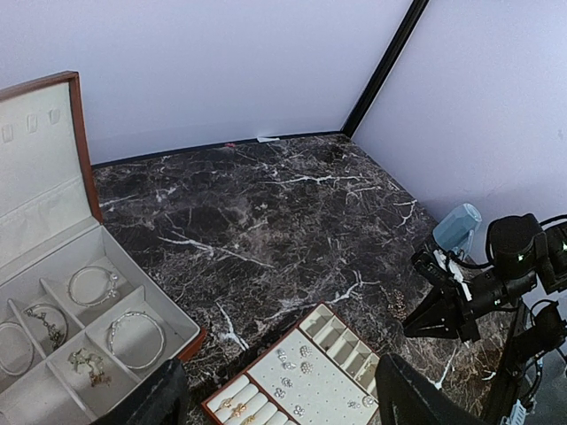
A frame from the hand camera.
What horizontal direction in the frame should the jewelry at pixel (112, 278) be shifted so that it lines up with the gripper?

right

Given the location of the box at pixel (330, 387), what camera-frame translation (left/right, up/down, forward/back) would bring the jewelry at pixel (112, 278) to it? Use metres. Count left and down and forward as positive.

[-0.256, +0.124, -0.011]

